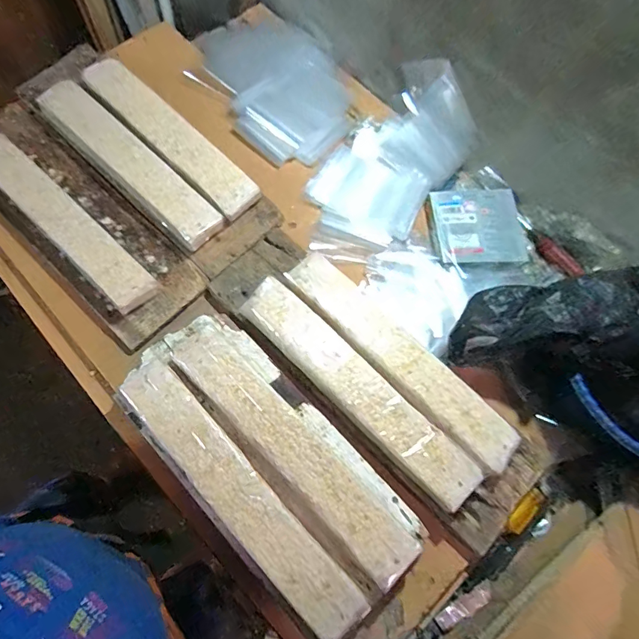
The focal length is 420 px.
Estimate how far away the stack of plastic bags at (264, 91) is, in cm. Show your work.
Edges: (236, 24), (312, 165)
Real size: about 30.1 cm
Size in the image = sqrt((312 - 236)^2 + (165 - 24)^2) = 160 px
Distance = focal length * real size / size in the image = 420 * 30.1 / 160 = 79.0 cm
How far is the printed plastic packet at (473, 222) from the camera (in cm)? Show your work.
Edges: (430, 228), (524, 228)
Real size: about 15.1 cm
Size in the image = 524 - 430 = 94 px
Distance = focal length * real size / size in the image = 420 * 15.1 / 94 = 67.5 cm
